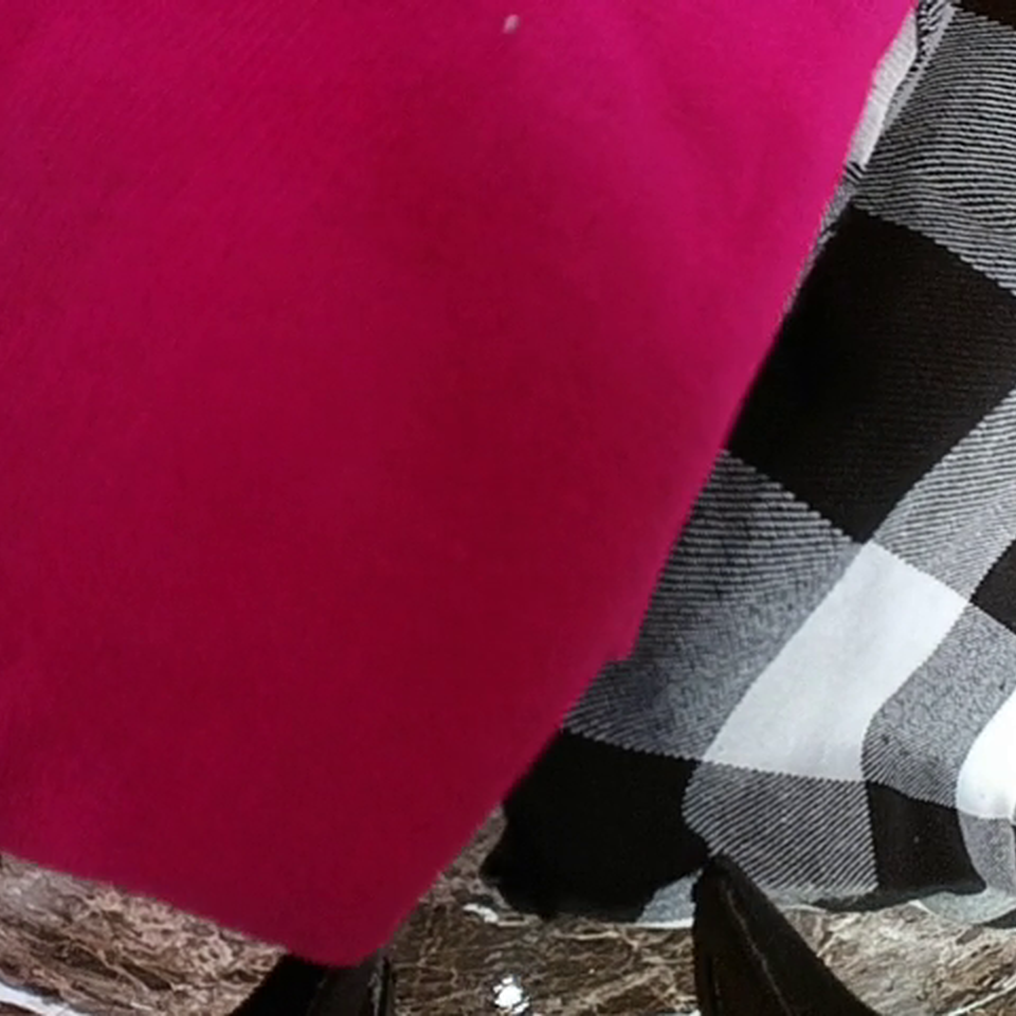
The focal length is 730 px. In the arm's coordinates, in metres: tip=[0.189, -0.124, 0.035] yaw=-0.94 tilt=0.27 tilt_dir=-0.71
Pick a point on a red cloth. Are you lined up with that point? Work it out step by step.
Red cloth: at (293, 424)
Going straight down, the gripper lands at: (516, 820)
Error right in the image ≈ -0.021 m
Error up in the image ≈ 0.075 m
Image right, in the arm's axes = (cos(yaw), sin(yaw)) = (cos(-0.94), sin(-0.94)) = (0.590, -0.808)
Image up, in the arm's axes = (-sin(yaw), cos(yaw)) = (0.808, 0.590)
Move = error right × image right + error up × image up = -0.021 × (0.590, -0.808) + 0.075 × (0.808, 0.590) = (0.048, 0.061) m
Target = tip + move = (0.189, -0.124) + (0.048, 0.061) = (0.237, -0.063) m
Distance to move = √(0.048² + 0.061²) = 0.078 m
Lined up (within 0.02 m)? 0.078 ≥ 0.02, so no
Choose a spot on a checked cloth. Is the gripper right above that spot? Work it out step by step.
Checked cloth: at (970, 530)
Going straight down, the gripper lands at: (516, 820)
Error right in the image ≈ 0.074 m
Error up in the image ≈ 0.044 m
Image right, in the arm's axes = (cos(yaw), sin(yaw)) = (cos(-0.94), sin(-0.94)) = (0.590, -0.808)
Image up, in the arm's axes = (-sin(yaw), cos(yaw)) = (0.808, 0.590)
Move = error right × image right + error up × image up = 0.074 × (0.590, -0.808) + 0.044 × (0.808, 0.590) = (0.079, -0.034) m
Target = tip + move = (0.189, -0.124) + (0.079, -0.034) = (0.268, -0.158) m
Distance to move = √(0.079² + (-0.034)²) = 0.086 m
Lined up (within 0.02 m)? 0.086 ≥ 0.02, so no
